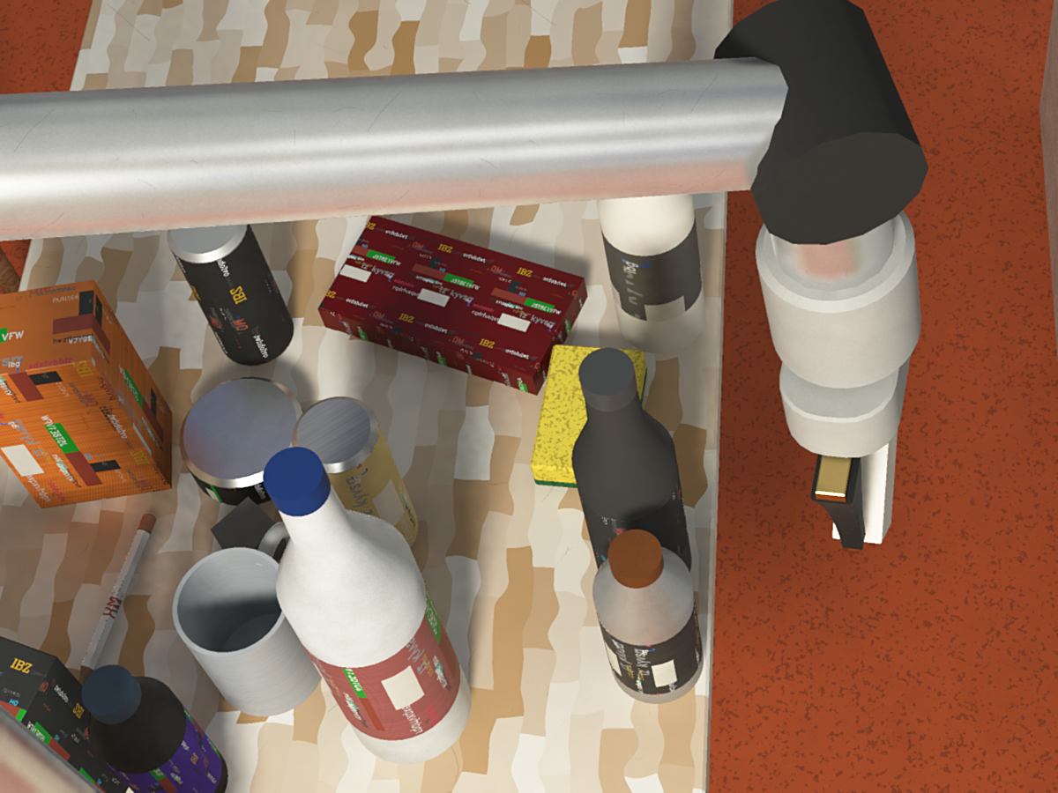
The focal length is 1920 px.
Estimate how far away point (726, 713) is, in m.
2.155
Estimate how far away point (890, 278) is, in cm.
67.8
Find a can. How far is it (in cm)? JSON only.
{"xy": [357, 461], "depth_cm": 113.3}
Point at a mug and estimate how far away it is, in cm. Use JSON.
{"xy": [235, 620], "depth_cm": 122.3}
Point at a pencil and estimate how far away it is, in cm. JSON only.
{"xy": [116, 596], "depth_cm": 124.9}
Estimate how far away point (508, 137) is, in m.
0.583
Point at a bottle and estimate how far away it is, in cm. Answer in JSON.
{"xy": [365, 617], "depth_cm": 100.7}
